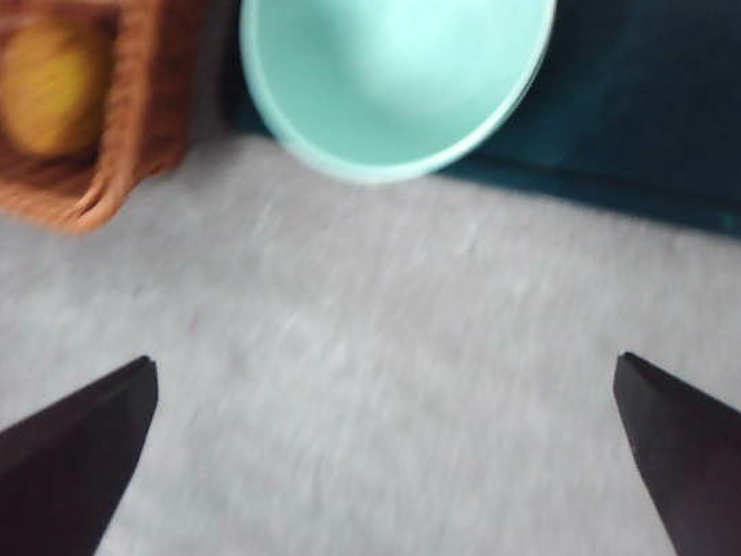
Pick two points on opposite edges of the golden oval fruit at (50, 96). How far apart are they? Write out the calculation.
Actual size ~ 7.4 cm
Opposite edges: (40, 160), (63, 16)
Size in pixels = sqrt((63 - 40)**2 + (160 - 16)**2) = 146 px
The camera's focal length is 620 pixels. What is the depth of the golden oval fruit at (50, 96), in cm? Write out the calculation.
Depth = focal length * actual size / size in pixels = 620 * 7.4 / 146 = 31.4 cm
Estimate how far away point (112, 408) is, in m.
0.105
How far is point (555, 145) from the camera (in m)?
0.249
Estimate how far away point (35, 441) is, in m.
0.089
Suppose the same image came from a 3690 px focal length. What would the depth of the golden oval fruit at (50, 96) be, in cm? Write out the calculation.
Depth = focal length * actual size / size in pixels = 3690 * 7.4 / 146 = 187.0 cm
